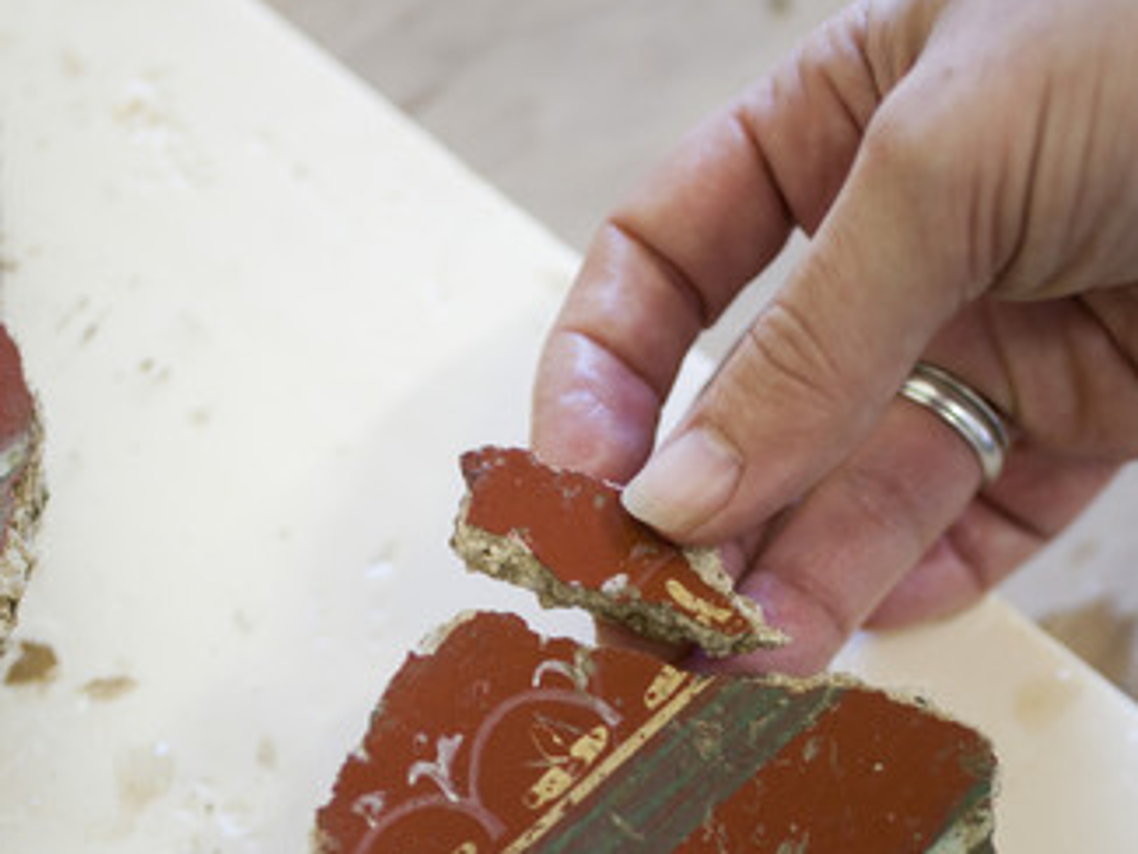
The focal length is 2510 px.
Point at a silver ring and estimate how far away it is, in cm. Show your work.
Position in the image: (961, 414)
Opposite edges: (915, 369), (1006, 456)
Size in pixels = sqrt((1006 - 915)^2 + (456 - 369)^2) = 126 px
Real size: about 2.1 cm
Depth = focal length * real size / size in pixels = 2510 * 2.1 / 126 = 41.8 cm
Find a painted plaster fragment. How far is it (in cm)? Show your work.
Position in the image: (597, 554)
Opposite edges: (467, 488), (775, 645)
Size in pixels = sqrt((775 - 467)^2 + (645 - 488)^2) = 346 px
Real size: about 4.9 cm
Depth = focal length * real size / size in pixels = 2510 * 4.9 / 346 = 35.5 cm
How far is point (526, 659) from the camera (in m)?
0.347
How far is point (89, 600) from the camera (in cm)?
41.0
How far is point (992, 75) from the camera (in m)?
0.354
